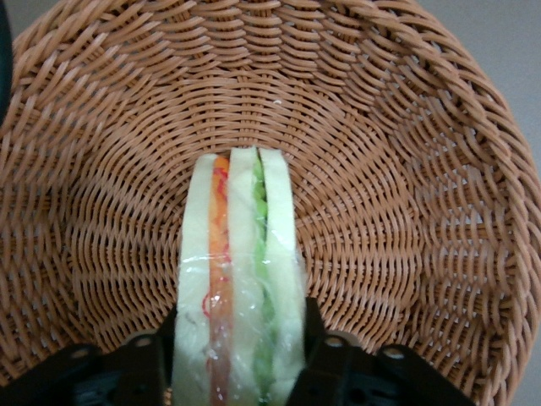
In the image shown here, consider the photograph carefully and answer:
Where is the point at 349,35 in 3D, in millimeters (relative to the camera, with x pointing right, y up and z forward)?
(37, 82, 155)

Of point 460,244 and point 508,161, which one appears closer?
point 508,161

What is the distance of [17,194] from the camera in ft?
0.580

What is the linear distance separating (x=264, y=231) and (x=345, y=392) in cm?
7.2

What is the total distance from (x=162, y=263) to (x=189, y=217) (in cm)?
7.0

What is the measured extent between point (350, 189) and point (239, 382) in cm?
11.9

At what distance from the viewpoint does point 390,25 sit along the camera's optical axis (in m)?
0.143

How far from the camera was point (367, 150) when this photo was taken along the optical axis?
0.190 metres

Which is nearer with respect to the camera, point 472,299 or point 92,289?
point 472,299

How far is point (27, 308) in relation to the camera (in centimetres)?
18.6

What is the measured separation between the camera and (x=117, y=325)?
20.4 cm

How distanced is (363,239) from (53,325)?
19.1 cm

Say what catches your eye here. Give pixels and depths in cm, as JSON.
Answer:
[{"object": "sandwich", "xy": [241, 245], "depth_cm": 14.0}]

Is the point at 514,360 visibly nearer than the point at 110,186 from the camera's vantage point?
Yes

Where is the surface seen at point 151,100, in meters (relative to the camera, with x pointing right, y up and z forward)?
(-0.069, 0.061, 0.187)

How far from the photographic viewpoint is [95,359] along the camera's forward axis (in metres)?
0.109

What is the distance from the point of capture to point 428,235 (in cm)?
19.1

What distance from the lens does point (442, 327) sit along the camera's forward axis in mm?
183
